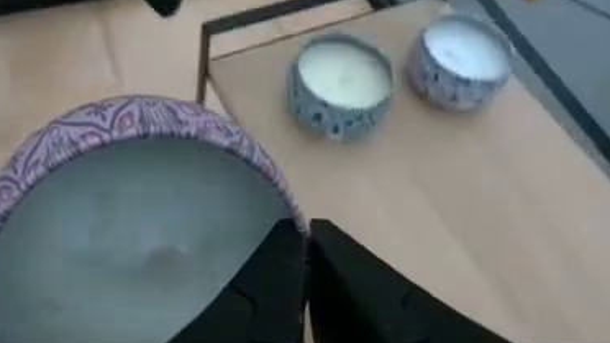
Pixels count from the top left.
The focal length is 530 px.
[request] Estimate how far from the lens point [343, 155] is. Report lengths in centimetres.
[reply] Depth: 32.2 cm.
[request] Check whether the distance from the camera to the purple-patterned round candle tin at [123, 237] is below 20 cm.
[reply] yes
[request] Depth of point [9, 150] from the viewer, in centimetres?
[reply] About 43.7 cm from the camera.
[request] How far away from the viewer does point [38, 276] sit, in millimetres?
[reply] 104 mm.
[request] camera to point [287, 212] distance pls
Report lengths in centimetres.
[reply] Maybe 11.2 cm.
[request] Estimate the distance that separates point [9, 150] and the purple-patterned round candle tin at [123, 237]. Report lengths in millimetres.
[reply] Best guess: 395 mm.
